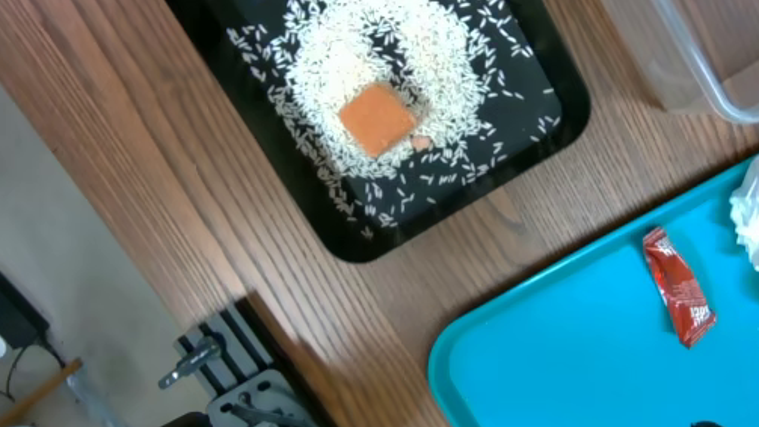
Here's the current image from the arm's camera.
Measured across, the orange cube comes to 3.6 cm.
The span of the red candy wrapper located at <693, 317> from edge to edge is 2.4 cm.
